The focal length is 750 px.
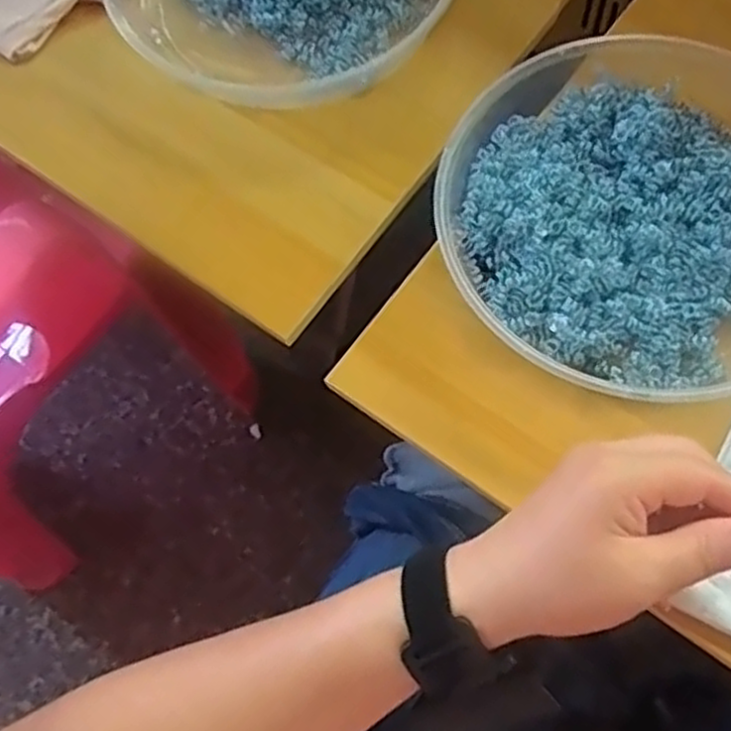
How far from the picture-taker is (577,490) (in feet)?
1.081

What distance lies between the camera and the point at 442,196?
0.413m

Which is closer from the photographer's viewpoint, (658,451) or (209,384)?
(658,451)

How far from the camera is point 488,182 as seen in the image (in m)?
0.435

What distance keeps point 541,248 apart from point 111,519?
0.700 metres

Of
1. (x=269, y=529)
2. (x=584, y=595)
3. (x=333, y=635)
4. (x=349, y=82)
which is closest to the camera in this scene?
(x=584, y=595)

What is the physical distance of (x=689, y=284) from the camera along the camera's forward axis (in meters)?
0.403

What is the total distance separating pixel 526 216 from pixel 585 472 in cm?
15.8

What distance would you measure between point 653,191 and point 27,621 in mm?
820

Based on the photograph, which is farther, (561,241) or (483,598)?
(561,241)

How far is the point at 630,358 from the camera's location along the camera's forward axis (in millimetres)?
399

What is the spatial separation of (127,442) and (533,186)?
2.258 ft

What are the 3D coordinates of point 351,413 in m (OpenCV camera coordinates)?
(-0.015, 0.057, 0.914)

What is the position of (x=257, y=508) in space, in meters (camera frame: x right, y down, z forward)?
(-0.126, 0.169, 0.913)

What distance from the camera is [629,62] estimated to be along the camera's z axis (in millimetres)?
445

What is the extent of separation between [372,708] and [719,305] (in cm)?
27.5

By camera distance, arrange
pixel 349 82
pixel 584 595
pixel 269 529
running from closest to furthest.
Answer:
pixel 584 595 < pixel 349 82 < pixel 269 529

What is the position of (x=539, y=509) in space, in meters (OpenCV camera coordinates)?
(0.080, 0.066, 0.342)

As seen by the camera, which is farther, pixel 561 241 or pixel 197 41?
pixel 197 41

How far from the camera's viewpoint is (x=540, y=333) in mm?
407

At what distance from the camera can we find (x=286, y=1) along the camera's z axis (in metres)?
0.494

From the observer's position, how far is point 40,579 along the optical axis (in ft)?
2.977

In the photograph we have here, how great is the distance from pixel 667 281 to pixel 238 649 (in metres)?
0.291
